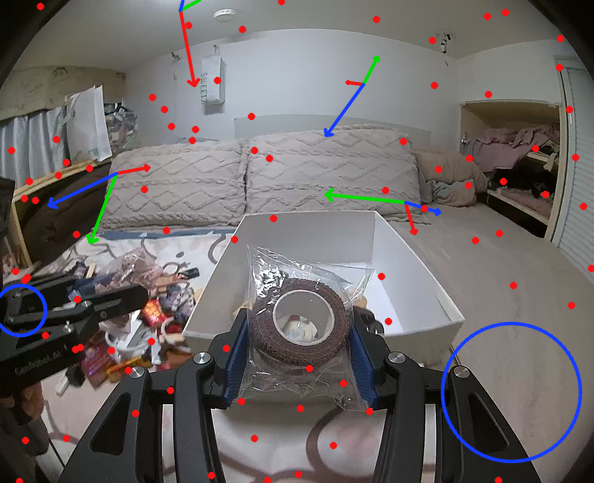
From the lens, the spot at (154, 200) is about 71.5 centimeters away.
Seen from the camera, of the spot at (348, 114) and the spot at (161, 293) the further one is the spot at (348, 114).
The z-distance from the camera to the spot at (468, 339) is 27.3 centimeters.
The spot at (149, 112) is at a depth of 101.7 centimeters.
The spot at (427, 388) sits 6.1 centimeters from the camera.
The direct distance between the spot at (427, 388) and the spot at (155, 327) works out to 35.4 centimeters.
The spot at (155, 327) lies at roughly 28.8 centimeters from the camera.
